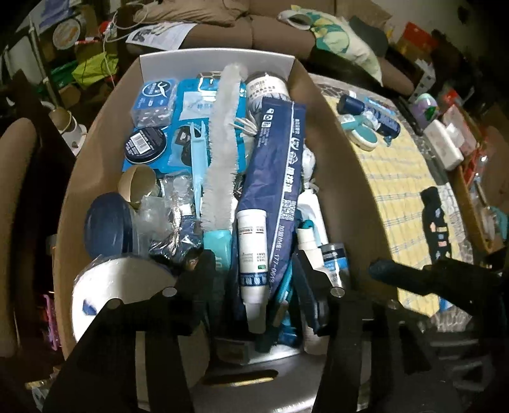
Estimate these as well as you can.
[request] Toward the white tube bottle: must the cardboard box at pixel (330,133) shift left or right in the frame?
[1] left
[2] right
[reply] [1]
[request] To get to the white tube bottle, does the cardboard box at pixel (330,133) need to travel up or down in the frame?
[1] down
[2] up
[reply] [1]
[request] Does the white tube bottle have a width below 5.3 centimetres?
[1] No
[2] Yes
[reply] [2]
